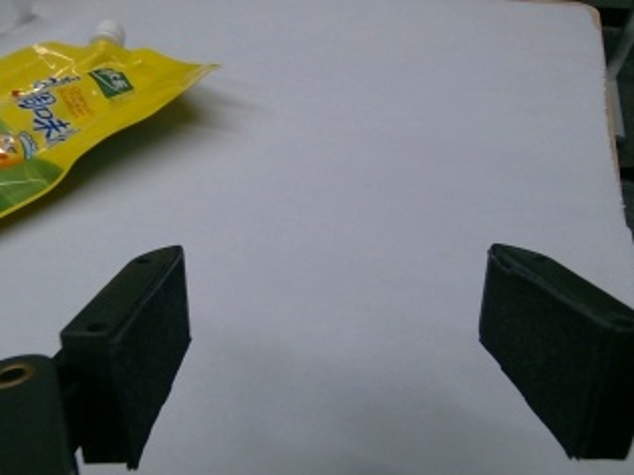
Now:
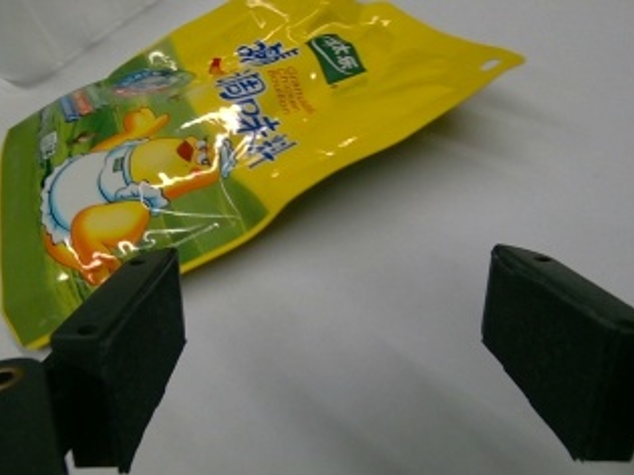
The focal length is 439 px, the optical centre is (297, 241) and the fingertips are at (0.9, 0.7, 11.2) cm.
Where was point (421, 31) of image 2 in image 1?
[169, 62]
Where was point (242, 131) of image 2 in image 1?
[39, 129]
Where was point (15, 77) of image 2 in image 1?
out of view
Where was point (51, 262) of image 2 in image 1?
out of view
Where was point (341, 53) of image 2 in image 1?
[114, 78]
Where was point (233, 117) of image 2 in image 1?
[31, 119]
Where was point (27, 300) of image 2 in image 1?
out of view
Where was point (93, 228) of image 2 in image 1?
out of view
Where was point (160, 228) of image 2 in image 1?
out of view
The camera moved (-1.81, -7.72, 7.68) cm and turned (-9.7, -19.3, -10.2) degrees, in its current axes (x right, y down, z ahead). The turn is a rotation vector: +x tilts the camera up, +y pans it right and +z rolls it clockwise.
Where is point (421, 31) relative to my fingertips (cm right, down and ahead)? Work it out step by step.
In image 1: (169, 62)
Lens distortion: small
With the camera's turn undone = (169, 62) rotated by (9.7, 19.3, 10.2) degrees = (358, -34)
Parallax in y = -34 − 31 = -65 px
Pixels from centre = -34 − 241 = -275 px
Depth = (focal length × move down − pixels from centre × move ahead) ÷ parallax = (439 × (-7.72) − (-275) × 7.68) ÷ (-65) = (-3389.08 − (-2112)) ÷ (-65) = -1277.08 ÷ (-65) = 19.6 cm
Right of the camera = (x − centre x) × depth ÷ focal length = (421 − 297) × 19.6 ÷ 439 = 5.5 cm
Down from the camera = (y − centre y) × depth ÷ focal length = (31 − 241) × 19.6 ÷ 439 = -9.4 cm
From the fingertips = (right, down, depth) − fingertips = (5.5, -9.4, 19.6) − (0.9, 0.7, 11.2) = (4.6, -10.1, 8.4) cm
Between the fingers? no
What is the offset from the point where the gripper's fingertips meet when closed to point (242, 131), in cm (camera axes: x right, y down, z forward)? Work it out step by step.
In image 1: (39, 129)
Lens distortion: small
With the camera's turn undone = (39, 129) rotated by (9.7, 19.3, 10.2) degrees = (228, 34)
Parallax in y = 34 − 131 = -97 px
Pixels from centre = 34 − 241 = -207 px
Depth = (focal length × move down − pixels from centre × move ahead) ÷ parallax = (439 × (-7.72) − (-207) × 7.68) ÷ (-97) = (-3389.08 − (-1589.76)) ÷ (-97) = -1799.32 ÷ (-97) = 18.5 cm
Right of the camera = (x − centre x) × depth ÷ focal length = (242 − 297) × 18.5 ÷ 439 = -2.3 cm
Down from the camera = (y − centre y) × depth ÷ focal length = (131 − 241) × 18.5 ÷ 439 = -4.6 cm
From the fingertips = (right, down, depth) − fingertips = (-2.3, -4.6, 18.5) − (0.9, 0.7, 11.2) = (-3.2, -5.3, 7.3) cm
Between the fingers? no
